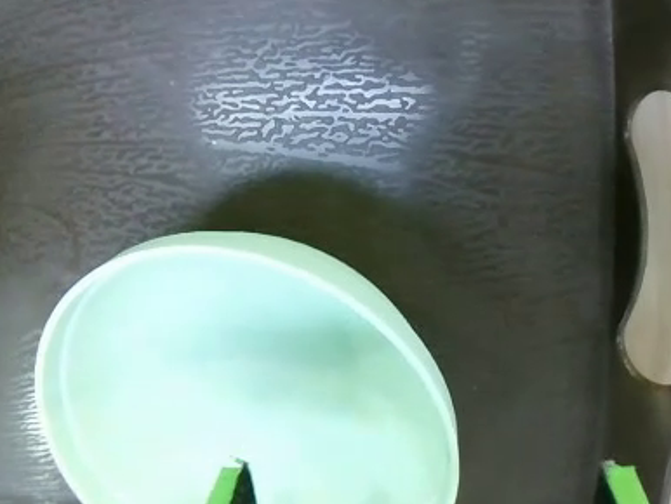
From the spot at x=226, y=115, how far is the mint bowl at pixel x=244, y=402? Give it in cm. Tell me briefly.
approx 8.0 cm

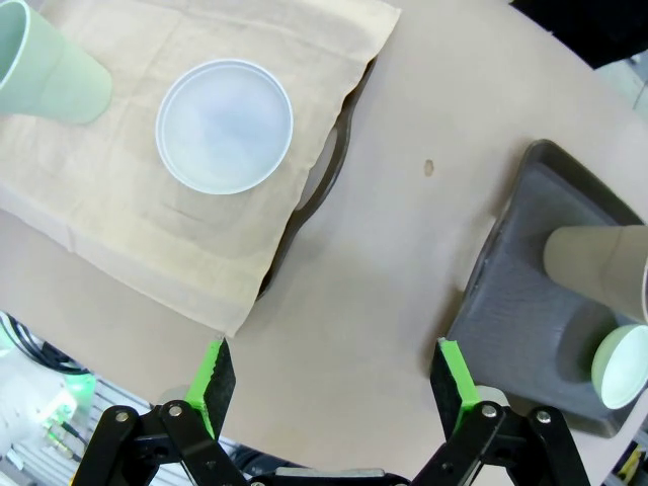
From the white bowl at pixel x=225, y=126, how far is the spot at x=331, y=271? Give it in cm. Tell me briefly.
approx 17.1 cm

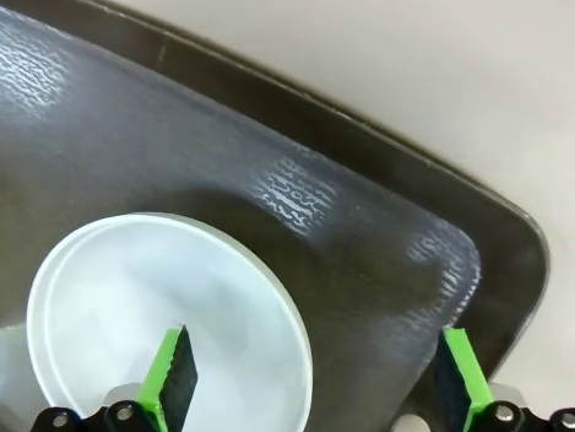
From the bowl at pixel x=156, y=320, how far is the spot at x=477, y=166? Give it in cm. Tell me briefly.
approx 15.5 cm

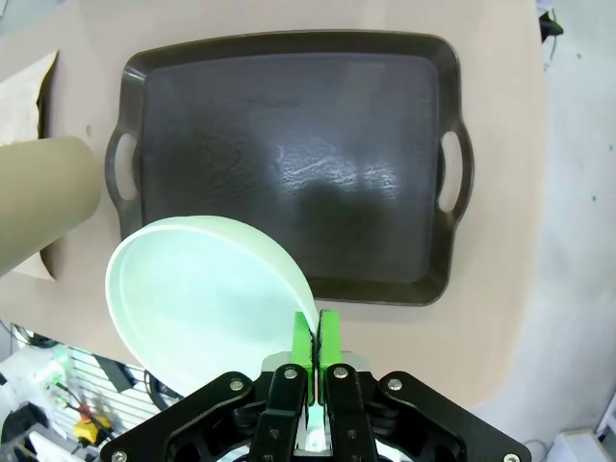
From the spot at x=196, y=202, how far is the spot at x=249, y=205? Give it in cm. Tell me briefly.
approx 6.7 cm

